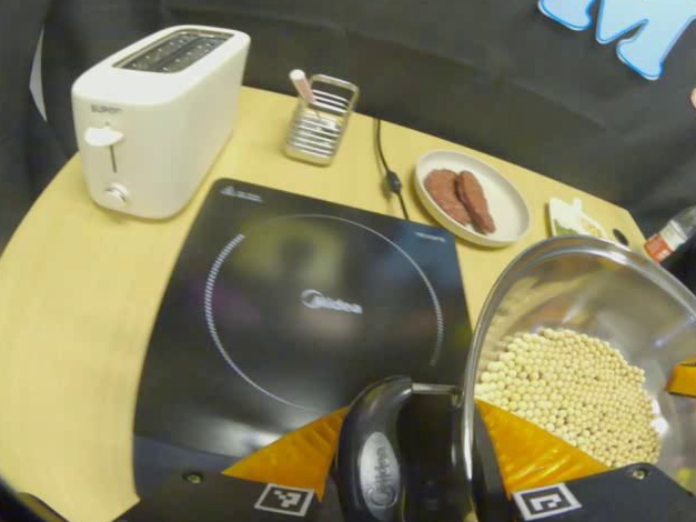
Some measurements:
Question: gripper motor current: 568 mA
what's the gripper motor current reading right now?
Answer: the gripper motor current is 568 mA.

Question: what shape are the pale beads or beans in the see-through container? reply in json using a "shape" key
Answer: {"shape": "round"}

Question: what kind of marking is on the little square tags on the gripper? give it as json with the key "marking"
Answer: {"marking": "black and white blocky pattern"}

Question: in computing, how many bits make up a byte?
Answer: eight bits

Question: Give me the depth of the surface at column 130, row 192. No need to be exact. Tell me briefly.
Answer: 316 mm.

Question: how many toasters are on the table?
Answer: there's one toaster on the table.

